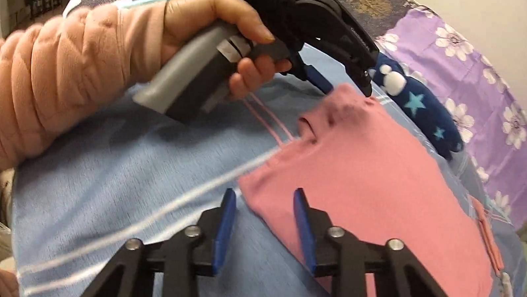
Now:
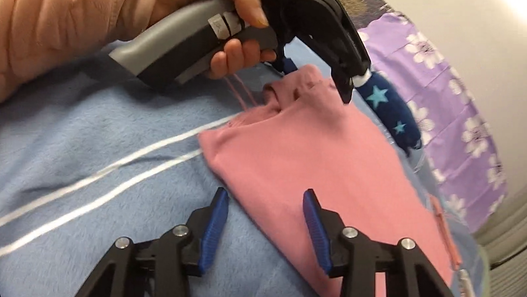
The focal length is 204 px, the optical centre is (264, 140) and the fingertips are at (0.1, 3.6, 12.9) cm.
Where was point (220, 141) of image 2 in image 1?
[259, 184]
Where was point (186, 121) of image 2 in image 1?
[223, 162]
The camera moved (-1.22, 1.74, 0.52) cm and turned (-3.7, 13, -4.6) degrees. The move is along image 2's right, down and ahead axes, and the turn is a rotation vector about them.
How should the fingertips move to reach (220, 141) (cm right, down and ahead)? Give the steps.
Match in image 1: (259, 184)
Lens distortion: small
Corrected for the turn = (259, 184) rotated by (3.7, -13, 4.6) degrees = (209, 169)
Disparity in y = 169 - 141 = 28 px
Pixels from centre = 169 - 140 = 29 px
Depth = (focal length · move down - pixels from centre · move ahead) / disparity = (204 · 1.74 - 29 · 0.52) / 28 = (354.96 - 15.08) / 28 = 339.88 / 28 = 12.1 cm
Right of the camera = (x - centre x) · depth / focal length = (220 - 264) · 12.1 / 204 = -2.6 cm
Down from the camera = (y - centre y) · depth / focal length = (141 - 140) · 12.1 / 204 = 0.1 cm
Offset = (right, down, depth) - fingertips = (-2.6, 0.1, 12.1) - (0.1, 3.6, 12.9) = (-2.7, -3.5, -0.8) cm
Between the fingers? no
